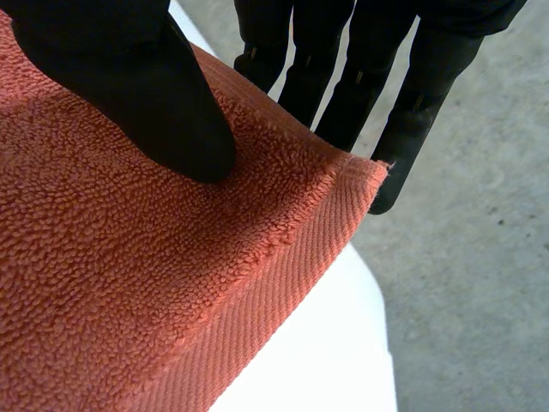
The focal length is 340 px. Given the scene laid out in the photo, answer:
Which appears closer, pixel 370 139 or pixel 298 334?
pixel 298 334

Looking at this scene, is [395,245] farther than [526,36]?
Yes

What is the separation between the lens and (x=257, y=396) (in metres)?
0.195

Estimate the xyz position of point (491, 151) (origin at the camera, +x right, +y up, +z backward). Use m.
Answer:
(0.318, 0.075, -0.485)

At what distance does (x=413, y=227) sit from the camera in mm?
543

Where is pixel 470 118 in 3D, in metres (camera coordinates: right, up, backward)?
(0.285, 0.121, -0.481)

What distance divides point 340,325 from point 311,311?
0.053 m

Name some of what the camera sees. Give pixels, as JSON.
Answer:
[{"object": "orange towel", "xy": [129, 265]}]

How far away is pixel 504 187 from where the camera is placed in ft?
1.616

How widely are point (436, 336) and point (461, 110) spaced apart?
14.89 inches

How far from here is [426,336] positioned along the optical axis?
587 millimetres

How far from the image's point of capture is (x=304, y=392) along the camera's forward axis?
233 mm

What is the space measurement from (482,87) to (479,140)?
7.2 centimetres

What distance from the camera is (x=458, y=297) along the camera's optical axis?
0.554 metres

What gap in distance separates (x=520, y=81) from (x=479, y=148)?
98 mm

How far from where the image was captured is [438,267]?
54.9 cm

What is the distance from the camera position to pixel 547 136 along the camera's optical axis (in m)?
0.462
